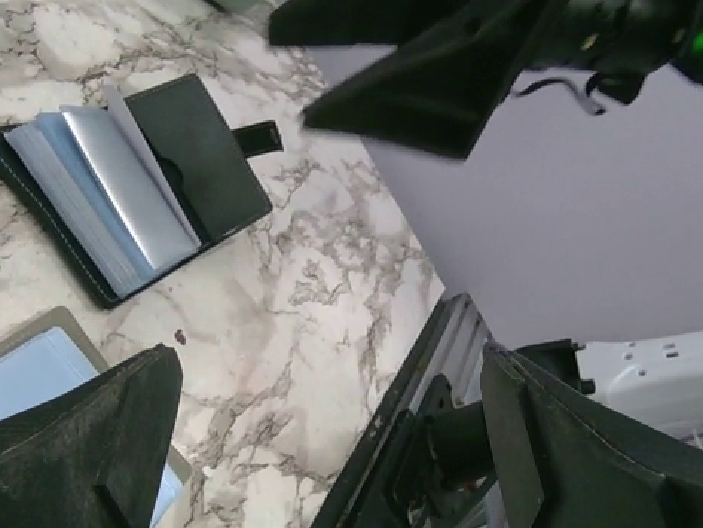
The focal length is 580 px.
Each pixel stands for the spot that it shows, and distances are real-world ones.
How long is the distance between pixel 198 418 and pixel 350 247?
28.5 cm

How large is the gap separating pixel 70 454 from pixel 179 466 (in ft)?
0.672

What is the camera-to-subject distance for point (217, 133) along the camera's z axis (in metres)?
0.388

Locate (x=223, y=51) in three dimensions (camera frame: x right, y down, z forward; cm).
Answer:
(-11.5, -19.1, 53.2)

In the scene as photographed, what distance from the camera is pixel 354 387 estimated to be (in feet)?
1.517

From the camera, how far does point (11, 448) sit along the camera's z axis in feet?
0.267

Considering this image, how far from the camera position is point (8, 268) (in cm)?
26.2

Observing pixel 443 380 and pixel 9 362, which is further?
pixel 443 380

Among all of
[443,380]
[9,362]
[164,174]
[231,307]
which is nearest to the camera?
[9,362]

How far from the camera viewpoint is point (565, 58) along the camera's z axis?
0.285m

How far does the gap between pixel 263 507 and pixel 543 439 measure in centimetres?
26.0

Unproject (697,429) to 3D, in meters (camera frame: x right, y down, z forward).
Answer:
(0.429, 0.204, 0.704)

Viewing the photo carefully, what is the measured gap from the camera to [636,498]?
0.224 ft

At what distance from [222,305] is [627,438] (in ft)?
1.031

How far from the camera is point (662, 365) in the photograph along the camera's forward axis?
0.415 m

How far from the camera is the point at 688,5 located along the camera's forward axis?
287mm

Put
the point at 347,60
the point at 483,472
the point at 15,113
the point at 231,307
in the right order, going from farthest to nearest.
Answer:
the point at 347,60 → the point at 483,472 → the point at 231,307 → the point at 15,113

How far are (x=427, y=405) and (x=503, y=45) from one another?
376mm

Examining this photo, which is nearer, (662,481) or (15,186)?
(662,481)

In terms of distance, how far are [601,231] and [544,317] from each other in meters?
0.132

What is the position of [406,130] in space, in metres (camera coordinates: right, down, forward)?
(0.025, -0.060, 0.266)

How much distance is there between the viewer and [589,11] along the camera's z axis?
0.894 feet

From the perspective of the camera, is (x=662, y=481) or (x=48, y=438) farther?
(x=48, y=438)
